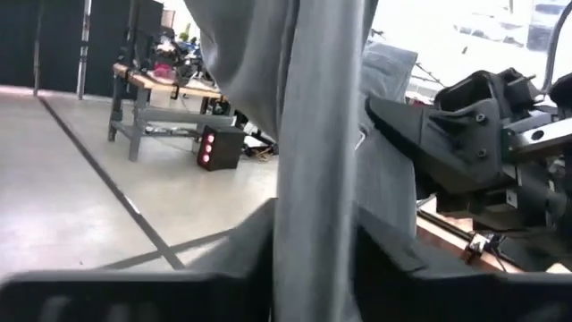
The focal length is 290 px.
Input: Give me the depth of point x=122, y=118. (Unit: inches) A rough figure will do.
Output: 128 inches
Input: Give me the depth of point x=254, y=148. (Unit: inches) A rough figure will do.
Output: 170 inches
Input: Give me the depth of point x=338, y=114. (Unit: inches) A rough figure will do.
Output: 3 inches
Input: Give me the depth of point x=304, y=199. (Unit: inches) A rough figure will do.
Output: 3 inches
